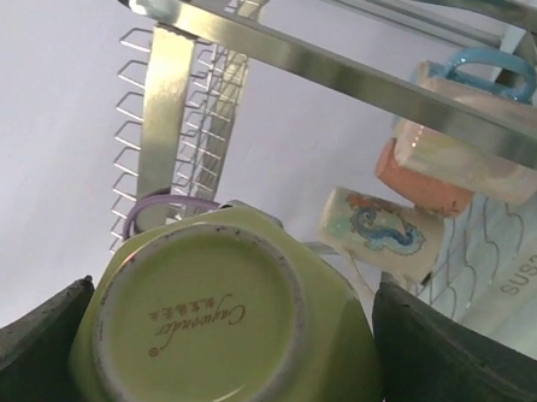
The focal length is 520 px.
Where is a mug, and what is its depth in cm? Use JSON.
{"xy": [225, 365], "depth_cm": 10.5}
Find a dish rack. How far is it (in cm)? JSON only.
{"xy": [194, 28], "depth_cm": 33.3}
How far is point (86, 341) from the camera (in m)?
0.113
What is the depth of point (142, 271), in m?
0.116
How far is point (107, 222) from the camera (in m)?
0.896
